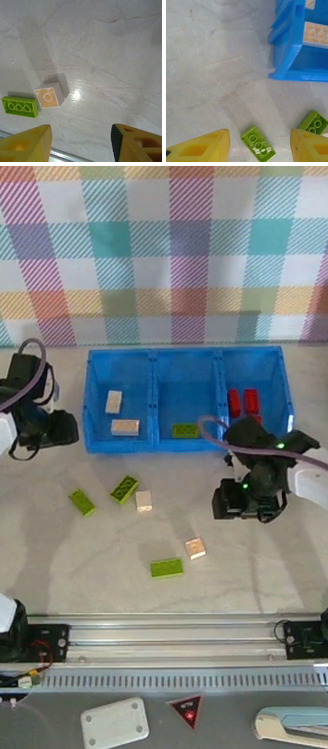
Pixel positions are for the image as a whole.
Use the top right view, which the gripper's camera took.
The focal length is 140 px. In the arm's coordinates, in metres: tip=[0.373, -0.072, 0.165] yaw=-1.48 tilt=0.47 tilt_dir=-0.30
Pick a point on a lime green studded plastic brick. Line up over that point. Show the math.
Lime green studded plastic brick: pixel (258, 144)
Spot straight below the gripper: (243, 102)
Error right in the image ~ 0.024 m
Error up in the image ~ -0.070 m
Image right, in the arm's axes = (cos(yaw), sin(yaw)) = (cos(-1.48), sin(-1.48)) = (0.091, -0.996)
Image up, in the arm's axes = (-sin(yaw), cos(yaw)) = (0.996, 0.091)
Move = error right * image right + error up * image up = 0.024 * (0.091, -0.996) + (-0.070) * (0.996, 0.091) = (-0.068, -0.030) m
Target = tip + move = (0.373, -0.072) + (-0.068, -0.030) = (0.305, -0.102) m
Distance to move = sqrt((-0.068)**2 + (-0.030)**2) = 0.074 m
Lined up to begin with (within 0.02 m)? 0.074 >= 0.02, so no
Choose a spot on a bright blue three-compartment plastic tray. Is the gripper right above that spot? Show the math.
Bright blue three-compartment plastic tray: pixel (287, 59)
Spot straight below the gripper: (243, 102)
Error right in the image ~ 0.041 m
Error up in the image ~ 0.061 m
Image right, in the arm's axes = (cos(yaw), sin(yaw)) = (cos(-1.48), sin(-1.48)) = (0.091, -0.996)
Image up, in the arm's axes = (-sin(yaw), cos(yaw)) = (0.996, 0.091)
Move = error right * image right + error up * image up = 0.041 * (0.091, -0.996) + 0.061 * (0.996, 0.091) = (0.064, -0.035) m
Target = tip + move = (0.373, -0.072) + (0.064, -0.035) = (0.437, -0.107) m
Distance to move = sqrt(0.064**2 + (-0.035)**2) = 0.073 m
Lined up (within 0.02 m)? 0.073 >= 0.02, so no
